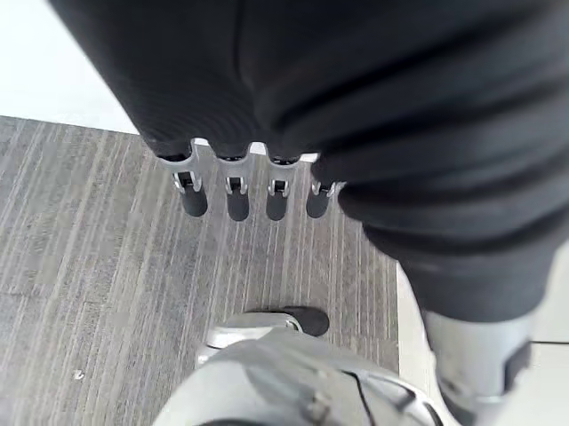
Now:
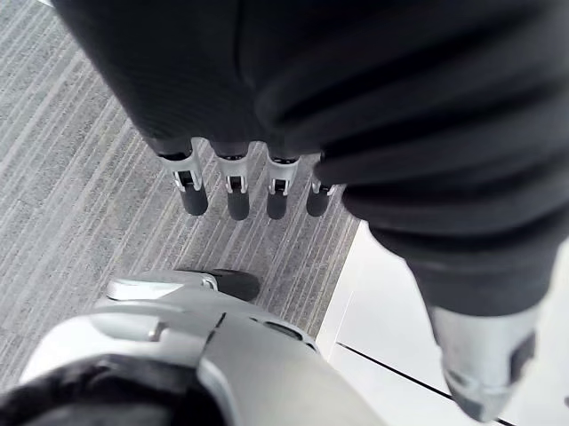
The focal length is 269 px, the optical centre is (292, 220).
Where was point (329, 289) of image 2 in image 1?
[391, 289]
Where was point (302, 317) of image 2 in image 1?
[376, 324]
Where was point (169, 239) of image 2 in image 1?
[229, 291]
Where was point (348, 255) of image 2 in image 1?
hidden
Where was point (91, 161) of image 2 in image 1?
[138, 245]
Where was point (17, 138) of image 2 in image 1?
[66, 247]
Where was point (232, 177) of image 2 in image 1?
on the gripper
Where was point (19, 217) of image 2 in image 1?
[89, 318]
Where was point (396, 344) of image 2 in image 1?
hidden
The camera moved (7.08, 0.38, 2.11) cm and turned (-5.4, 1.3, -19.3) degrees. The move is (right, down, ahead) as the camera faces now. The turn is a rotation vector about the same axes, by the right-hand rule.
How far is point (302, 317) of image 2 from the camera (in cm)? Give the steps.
In image 1: (376, 324)
Lens distortion: small
Corrected for the turn = (376, 324) rotated by (5.4, -1.3, 19.3) degrees = (333, 316)
Parallax in x = 333 - 302 = 31 px
Pixels from centre = 333 - 292 = 41 px
Depth = (focal length * move right - pixels from centre * move ahead) / parallax = (269 * 7.08 - 41 * 2.11) / 31 = (1904.52 - 86.51) / 31 = 1818.01 / 31 = 58.6 cm
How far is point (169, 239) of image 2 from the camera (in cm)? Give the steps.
In image 1: (229, 291)
Lens distortion: small
Corrected for the turn = (229, 291) rotated by (5.4, -1.3, 19.3) degrees = (208, 240)
Parallax in x = 208 - 169 = 39 px
Pixels from centre = 208 - 292 = -84 px
Depth = (focal length * move right - pixels from centre * move ahead) / parallax = (269 * 7.08 - (-84) * 2.11) / 39 = (1904.52 - (-177.24)) / 39 = 2081.76 / 39 = 53.4 cm
